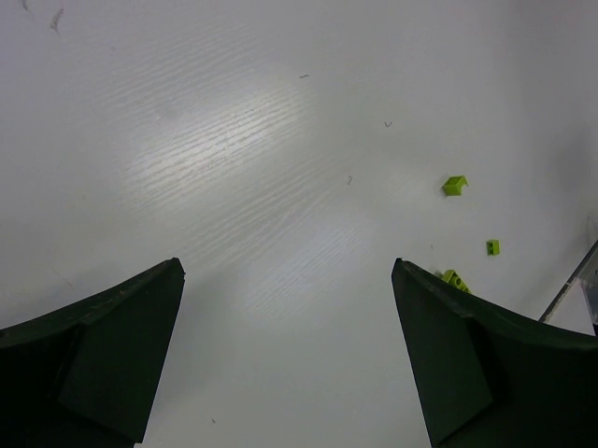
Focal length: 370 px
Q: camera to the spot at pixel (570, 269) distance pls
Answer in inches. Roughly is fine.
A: 20
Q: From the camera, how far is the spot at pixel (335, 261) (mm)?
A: 295
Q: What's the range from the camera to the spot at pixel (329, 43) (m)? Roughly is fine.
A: 0.29
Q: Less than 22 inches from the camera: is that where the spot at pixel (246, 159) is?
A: Yes
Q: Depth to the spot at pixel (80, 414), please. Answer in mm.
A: 82
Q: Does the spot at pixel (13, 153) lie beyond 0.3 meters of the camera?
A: No
